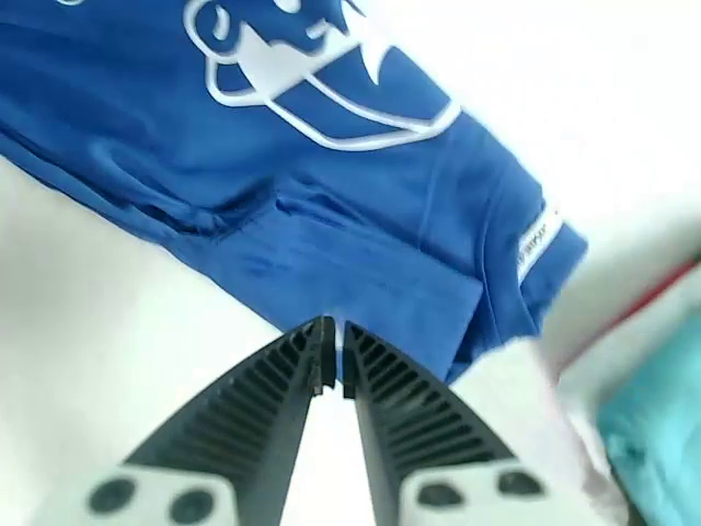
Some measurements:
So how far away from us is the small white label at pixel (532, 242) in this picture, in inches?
Roughly 8.4 in.

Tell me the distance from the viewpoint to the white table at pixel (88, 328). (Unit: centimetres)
Roughly 22.9 cm.

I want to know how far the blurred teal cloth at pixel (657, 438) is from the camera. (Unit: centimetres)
Roughly 17.2 cm.

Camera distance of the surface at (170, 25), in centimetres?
Roughly 20.0 cm.

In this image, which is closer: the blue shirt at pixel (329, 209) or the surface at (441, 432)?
The surface at (441, 432).

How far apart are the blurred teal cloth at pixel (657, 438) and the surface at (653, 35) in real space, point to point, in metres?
Roughly 0.175 m.

